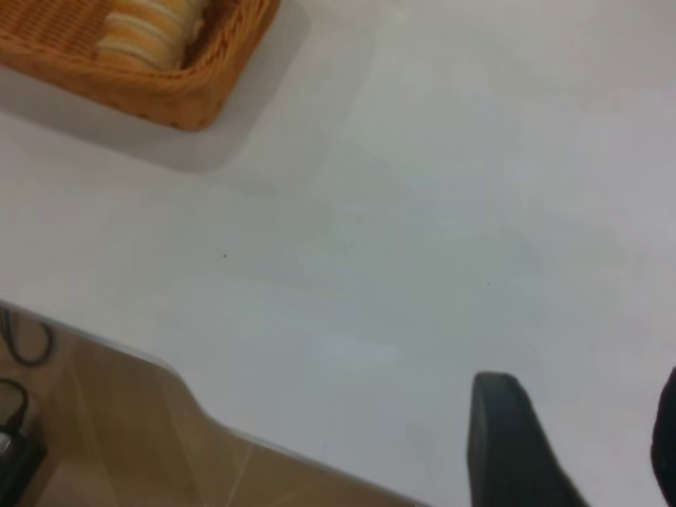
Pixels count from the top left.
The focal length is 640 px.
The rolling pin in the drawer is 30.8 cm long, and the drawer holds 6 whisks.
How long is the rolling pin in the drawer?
The rolling pin is 30.8 cm long.
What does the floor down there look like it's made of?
The floor looks like it's made of wood.
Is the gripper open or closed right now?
It's open
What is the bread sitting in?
A woven basket
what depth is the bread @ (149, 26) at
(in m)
That's 0.484 metres.
